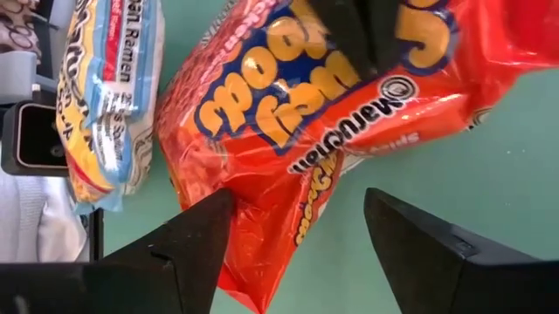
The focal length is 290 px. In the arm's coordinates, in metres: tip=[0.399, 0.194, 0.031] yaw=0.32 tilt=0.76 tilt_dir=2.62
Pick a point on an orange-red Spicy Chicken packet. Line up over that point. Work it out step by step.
Orange-red Spicy Chicken packet: at (271, 109)
Where the gripper would land: (306, 205)
Error right in the image: about 0.001 m
Error up in the image: about 0.031 m
Image right, in the arm's axes = (cos(yaw), sin(yaw)) = (cos(0.32), sin(0.32)) = (0.949, 0.315)
Image up, in the arm's axes = (-sin(yaw), cos(yaw)) = (-0.315, 0.949)
Move = error right * image right + error up * image up = 0.001 * (0.949, 0.315) + 0.031 * (-0.315, 0.949) = (-0.009, 0.030) m
Goal = tip + move = (0.399, 0.194) + (-0.009, 0.030) = (0.390, 0.224) m
Distance to move = sqrt((-0.009)^2 + 0.030^2) = 0.031 m
Lined up before moving (within 0.02 m)? 0.031 >= 0.02, so no
